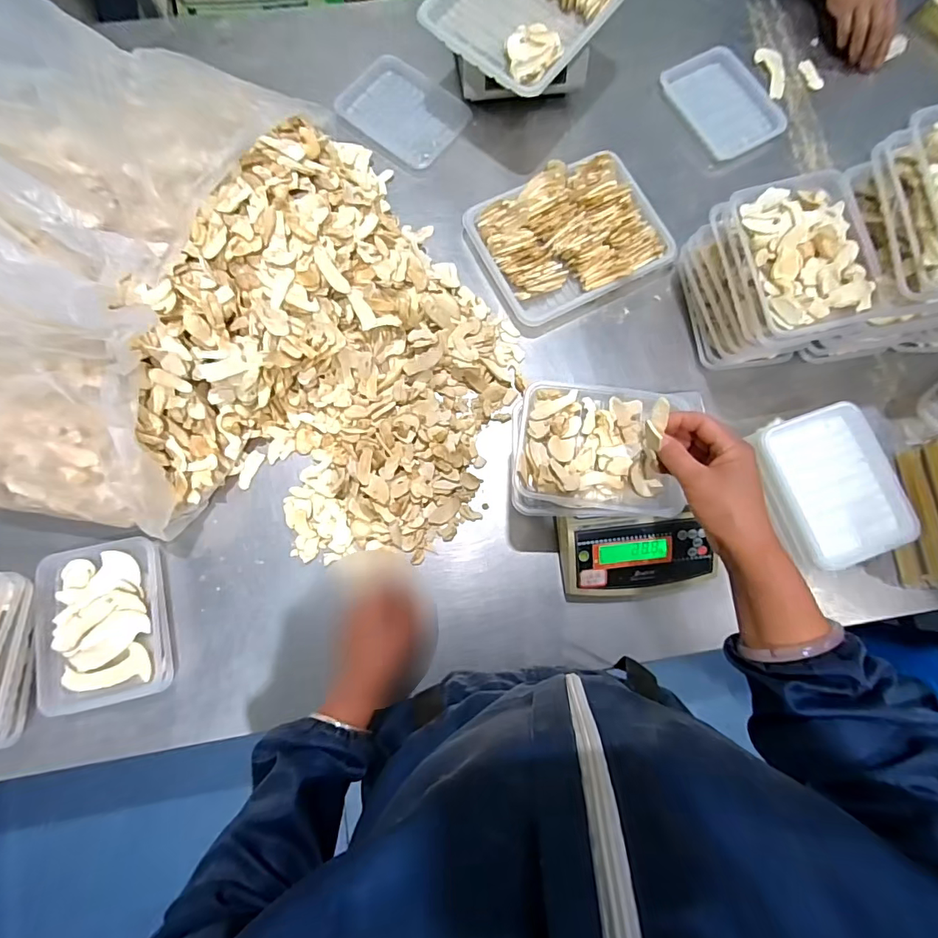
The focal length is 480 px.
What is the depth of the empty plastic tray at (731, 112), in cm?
78.6
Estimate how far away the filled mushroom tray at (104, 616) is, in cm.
58.8
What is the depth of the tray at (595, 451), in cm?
53.4
